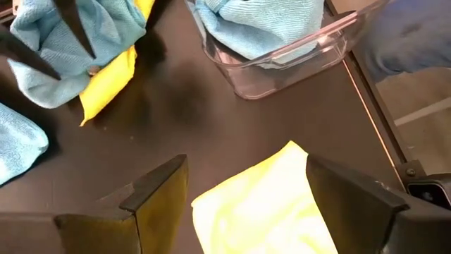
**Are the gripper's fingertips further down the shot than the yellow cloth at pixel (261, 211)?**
No

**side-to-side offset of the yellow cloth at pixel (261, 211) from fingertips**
0.9 inches right

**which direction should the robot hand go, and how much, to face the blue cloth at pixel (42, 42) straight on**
8.0 inches left, 2.4 inches up

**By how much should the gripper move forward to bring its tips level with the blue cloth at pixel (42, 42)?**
Approximately 6.1 inches

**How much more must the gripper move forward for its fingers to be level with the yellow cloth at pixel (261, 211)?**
Approximately 3.7 inches

